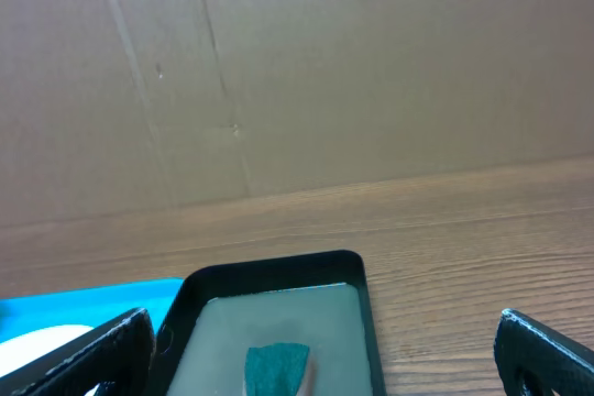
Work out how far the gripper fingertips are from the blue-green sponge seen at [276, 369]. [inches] 7.8 inches
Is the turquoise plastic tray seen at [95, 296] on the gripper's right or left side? left
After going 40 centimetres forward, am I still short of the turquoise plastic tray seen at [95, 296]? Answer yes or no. no
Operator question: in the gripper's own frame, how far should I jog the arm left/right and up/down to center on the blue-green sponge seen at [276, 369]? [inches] 1.4 inches left and 6.1 inches down
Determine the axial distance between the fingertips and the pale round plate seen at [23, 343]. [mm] 182 millimetres
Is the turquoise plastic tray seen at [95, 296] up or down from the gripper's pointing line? down
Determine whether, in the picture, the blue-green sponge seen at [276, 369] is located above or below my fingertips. below
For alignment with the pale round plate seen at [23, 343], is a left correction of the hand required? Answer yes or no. yes
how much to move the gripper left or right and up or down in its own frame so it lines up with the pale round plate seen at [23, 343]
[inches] 11.6 inches left and 8.1 inches down
